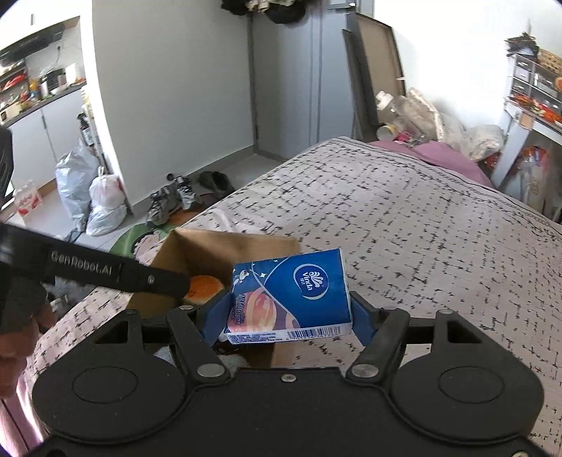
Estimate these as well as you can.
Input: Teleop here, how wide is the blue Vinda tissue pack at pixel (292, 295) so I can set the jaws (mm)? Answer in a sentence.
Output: The span of the blue Vinda tissue pack at pixel (292, 295) from edge to edge is 60mm.
